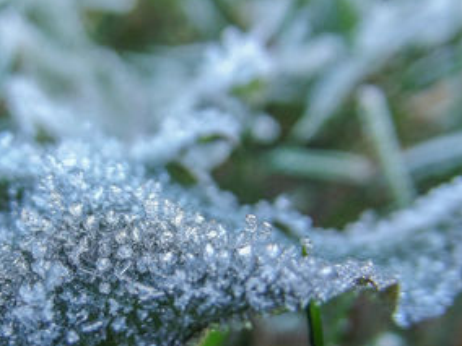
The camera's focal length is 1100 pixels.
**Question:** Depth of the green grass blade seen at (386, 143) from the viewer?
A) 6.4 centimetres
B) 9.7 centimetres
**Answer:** B

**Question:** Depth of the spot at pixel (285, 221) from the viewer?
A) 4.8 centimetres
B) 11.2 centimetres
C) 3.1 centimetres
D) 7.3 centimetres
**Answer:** D

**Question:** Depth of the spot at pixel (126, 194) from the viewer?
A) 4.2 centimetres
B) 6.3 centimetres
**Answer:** B

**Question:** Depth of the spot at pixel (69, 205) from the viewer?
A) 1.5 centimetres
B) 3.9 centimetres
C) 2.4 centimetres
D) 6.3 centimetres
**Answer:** D

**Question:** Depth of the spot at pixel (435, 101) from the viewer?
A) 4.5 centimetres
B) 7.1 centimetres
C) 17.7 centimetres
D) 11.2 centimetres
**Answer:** D

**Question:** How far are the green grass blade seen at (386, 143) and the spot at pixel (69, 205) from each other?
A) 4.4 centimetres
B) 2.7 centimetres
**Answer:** A

